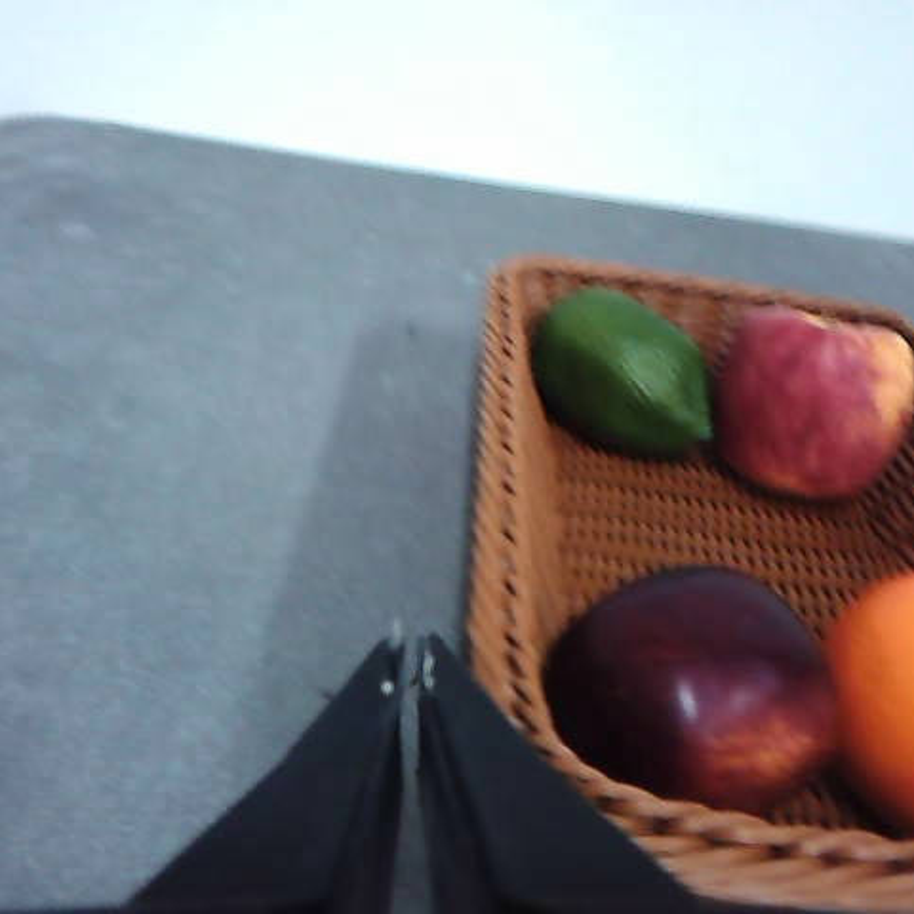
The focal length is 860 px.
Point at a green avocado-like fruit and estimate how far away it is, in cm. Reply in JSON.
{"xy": [619, 376], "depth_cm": 34.3}
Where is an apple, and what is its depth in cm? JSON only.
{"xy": [688, 686], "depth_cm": 19.4}
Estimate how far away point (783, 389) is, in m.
0.323
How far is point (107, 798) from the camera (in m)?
0.225
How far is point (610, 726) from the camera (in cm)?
20.0
